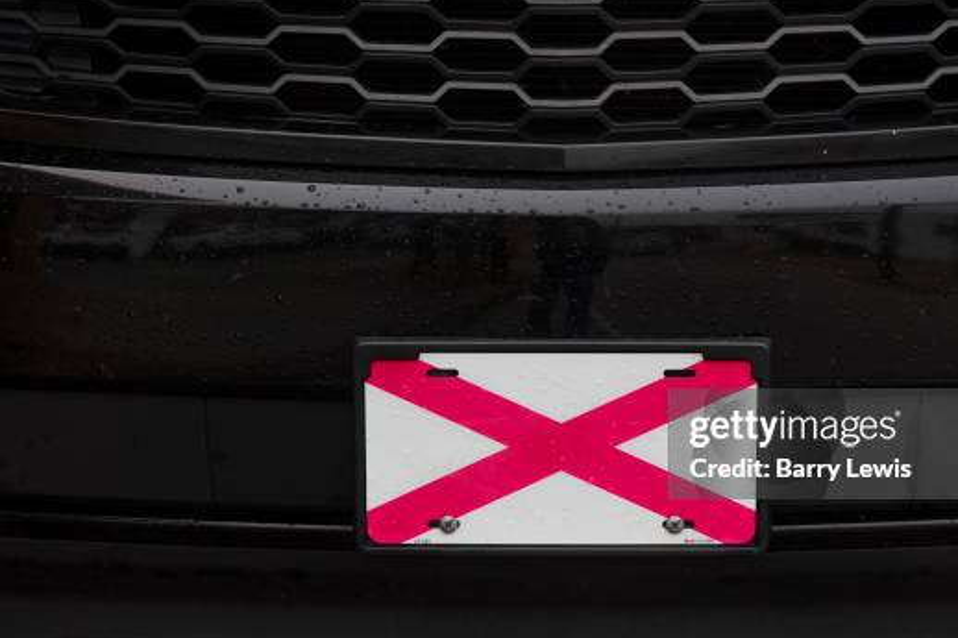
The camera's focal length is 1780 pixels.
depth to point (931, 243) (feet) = 5
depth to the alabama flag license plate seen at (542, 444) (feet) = 5
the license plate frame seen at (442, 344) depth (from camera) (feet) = 5
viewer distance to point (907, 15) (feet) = 5
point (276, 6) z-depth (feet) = 5
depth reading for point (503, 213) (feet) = 5
